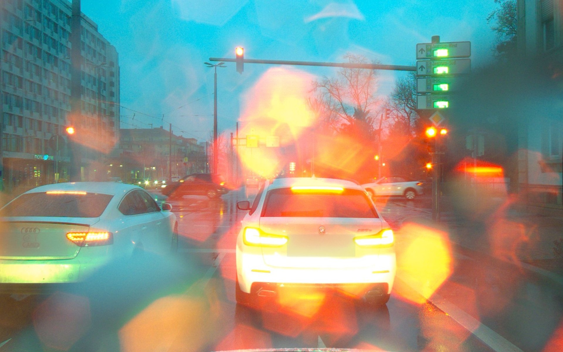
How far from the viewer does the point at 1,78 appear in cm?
6649

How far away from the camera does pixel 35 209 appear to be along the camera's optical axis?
5058 millimetres

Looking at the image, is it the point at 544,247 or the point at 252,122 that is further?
the point at 252,122

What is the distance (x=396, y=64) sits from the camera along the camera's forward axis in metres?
16.4

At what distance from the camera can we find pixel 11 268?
4.88m

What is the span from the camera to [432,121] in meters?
16.5

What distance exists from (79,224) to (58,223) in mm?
205

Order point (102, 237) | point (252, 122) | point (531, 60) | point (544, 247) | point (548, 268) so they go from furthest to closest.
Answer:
point (252, 122) > point (531, 60) > point (544, 247) > point (548, 268) > point (102, 237)

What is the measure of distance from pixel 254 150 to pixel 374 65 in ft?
174

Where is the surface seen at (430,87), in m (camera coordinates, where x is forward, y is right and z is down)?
(16.35, 4.97, -2.83)

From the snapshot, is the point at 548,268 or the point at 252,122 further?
the point at 252,122

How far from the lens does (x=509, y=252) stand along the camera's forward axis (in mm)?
9204

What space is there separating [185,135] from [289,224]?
45.0 meters

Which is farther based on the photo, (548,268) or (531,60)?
(531,60)

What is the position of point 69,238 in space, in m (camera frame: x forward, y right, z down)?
(5.01, -2.29, 0.66)

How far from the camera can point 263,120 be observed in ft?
227

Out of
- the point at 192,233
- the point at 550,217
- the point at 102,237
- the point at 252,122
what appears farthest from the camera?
the point at 252,122

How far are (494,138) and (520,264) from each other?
8.84 m

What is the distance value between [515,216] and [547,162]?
245cm

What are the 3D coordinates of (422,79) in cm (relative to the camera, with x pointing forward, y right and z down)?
(1639, 474, -310)

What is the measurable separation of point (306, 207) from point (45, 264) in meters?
2.79

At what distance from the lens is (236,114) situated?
6902 centimetres

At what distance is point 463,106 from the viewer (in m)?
16.2
